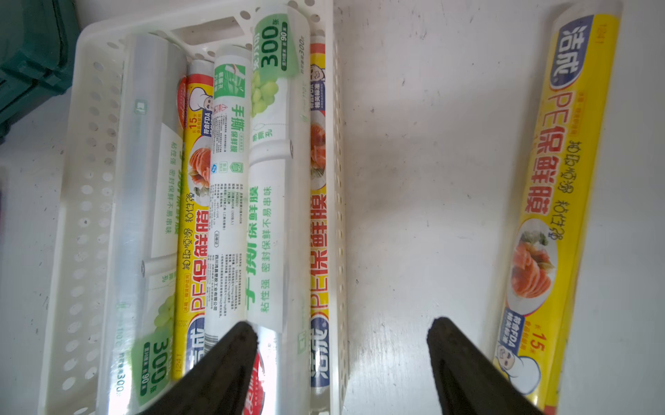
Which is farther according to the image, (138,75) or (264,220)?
(138,75)

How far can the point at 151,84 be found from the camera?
215 mm

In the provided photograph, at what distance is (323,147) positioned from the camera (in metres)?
0.210

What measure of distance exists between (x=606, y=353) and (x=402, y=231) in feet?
0.591

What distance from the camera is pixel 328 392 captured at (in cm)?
18.8

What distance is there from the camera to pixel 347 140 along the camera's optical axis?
246 millimetres

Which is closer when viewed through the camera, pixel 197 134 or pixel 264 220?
pixel 264 220

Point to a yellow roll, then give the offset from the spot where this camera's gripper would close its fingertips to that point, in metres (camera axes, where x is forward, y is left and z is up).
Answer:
(561, 201), offset (0.075, -0.166, 0.053)

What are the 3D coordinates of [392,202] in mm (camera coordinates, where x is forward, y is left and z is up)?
(232, -58, 2)

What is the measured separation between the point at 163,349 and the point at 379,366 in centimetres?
19.5

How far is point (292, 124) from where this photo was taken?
17.6 cm

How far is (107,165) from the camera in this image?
240 millimetres

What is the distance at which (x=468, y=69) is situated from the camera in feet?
0.752

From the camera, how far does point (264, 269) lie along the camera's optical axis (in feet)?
0.535

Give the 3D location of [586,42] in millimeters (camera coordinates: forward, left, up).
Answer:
(178, -194, 116)

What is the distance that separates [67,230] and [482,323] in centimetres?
38.1

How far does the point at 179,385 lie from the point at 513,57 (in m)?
0.320
